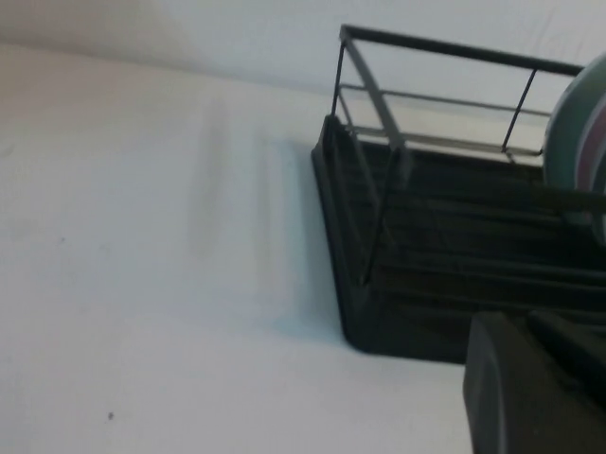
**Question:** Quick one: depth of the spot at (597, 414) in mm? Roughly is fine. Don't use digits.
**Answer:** Seventy-seven millimetres

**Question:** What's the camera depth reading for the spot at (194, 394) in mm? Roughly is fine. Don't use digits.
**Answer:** Three hundred six millimetres

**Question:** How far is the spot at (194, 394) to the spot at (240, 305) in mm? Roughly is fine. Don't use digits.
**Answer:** Seventy-eight millimetres

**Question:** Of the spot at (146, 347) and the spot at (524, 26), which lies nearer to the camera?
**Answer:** The spot at (146, 347)

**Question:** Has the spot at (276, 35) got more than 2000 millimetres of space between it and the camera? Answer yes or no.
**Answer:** No

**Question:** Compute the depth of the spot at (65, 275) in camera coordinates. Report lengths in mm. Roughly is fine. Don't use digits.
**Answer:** Three hundred seventy millimetres

